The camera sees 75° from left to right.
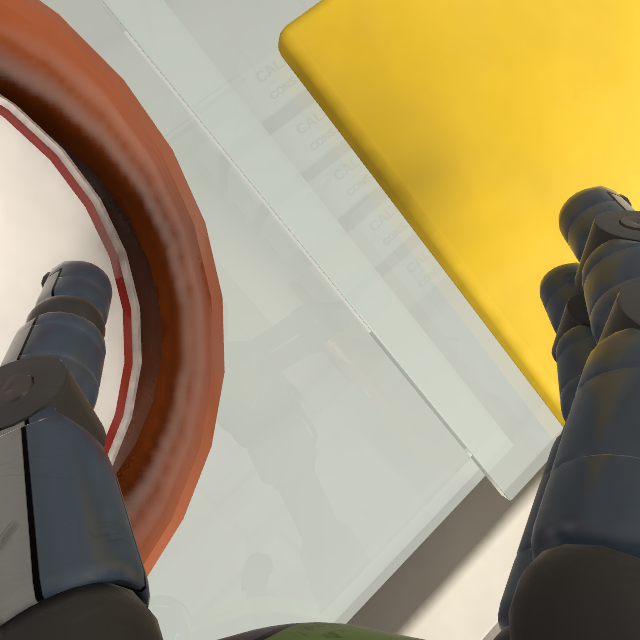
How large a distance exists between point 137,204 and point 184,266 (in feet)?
0.137

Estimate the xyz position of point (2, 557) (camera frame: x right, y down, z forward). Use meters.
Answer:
(-0.040, 0.030, 0.052)

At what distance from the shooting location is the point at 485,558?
0.211 m

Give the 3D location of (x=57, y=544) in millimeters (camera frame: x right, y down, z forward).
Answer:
(-34, 29, 54)

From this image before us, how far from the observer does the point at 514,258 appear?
195 millimetres

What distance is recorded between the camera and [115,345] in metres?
0.157

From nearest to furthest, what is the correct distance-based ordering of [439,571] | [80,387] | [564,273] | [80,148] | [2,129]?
[80,387] < [564,273] < [2,129] < [80,148] < [439,571]

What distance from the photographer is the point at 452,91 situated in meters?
0.187

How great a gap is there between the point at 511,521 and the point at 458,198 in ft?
0.539

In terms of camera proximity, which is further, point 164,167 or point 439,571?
point 439,571

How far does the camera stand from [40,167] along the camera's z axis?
0.150m

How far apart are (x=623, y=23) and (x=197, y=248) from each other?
0.237 metres

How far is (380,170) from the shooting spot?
0.600 ft

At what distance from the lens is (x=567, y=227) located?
10.9 centimetres

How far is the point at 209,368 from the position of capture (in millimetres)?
145

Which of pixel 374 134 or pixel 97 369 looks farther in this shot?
pixel 374 134

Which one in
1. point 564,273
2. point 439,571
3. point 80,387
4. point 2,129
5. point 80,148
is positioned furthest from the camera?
point 439,571

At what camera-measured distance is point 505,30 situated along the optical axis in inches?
7.57

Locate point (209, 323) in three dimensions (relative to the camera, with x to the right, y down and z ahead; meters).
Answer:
(-0.038, 0.001, 0.144)

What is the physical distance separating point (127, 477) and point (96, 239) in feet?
0.326

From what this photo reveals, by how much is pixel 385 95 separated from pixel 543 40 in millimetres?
87

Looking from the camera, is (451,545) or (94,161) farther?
(451,545)

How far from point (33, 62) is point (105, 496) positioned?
0.158m
